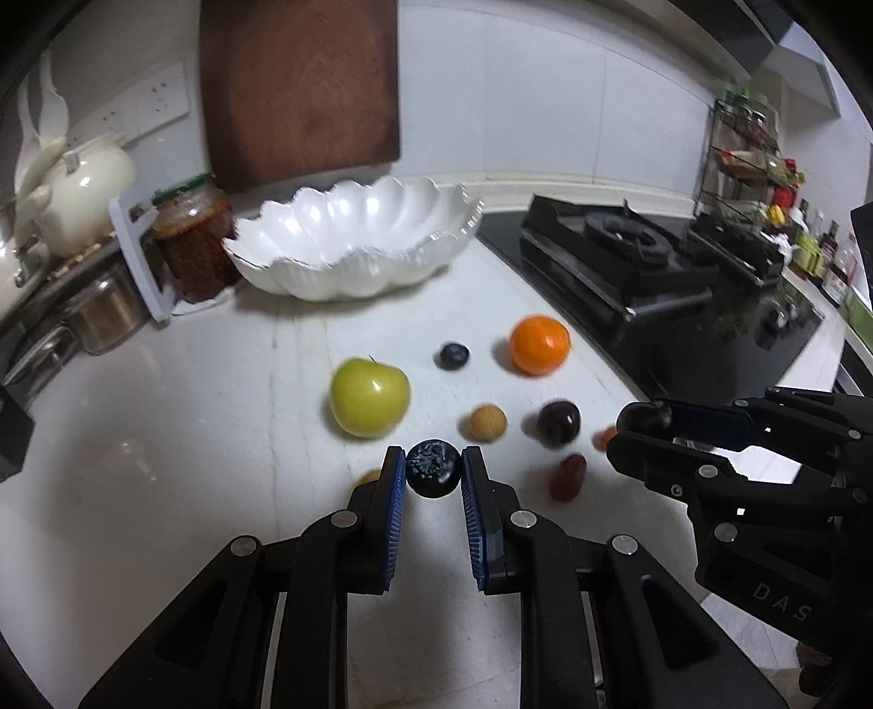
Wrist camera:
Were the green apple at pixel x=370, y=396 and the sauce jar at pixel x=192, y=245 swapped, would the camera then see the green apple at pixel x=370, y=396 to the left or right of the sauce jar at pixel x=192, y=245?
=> left
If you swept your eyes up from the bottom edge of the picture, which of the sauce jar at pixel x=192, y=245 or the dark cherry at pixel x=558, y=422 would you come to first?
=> the dark cherry
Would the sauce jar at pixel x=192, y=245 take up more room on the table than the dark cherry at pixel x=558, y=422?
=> yes
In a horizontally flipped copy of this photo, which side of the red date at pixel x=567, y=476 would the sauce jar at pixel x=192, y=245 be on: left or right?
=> right
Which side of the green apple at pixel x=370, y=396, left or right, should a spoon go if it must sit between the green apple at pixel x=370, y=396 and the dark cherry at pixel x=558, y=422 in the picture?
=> right
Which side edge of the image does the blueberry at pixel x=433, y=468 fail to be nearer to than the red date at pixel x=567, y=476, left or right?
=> right
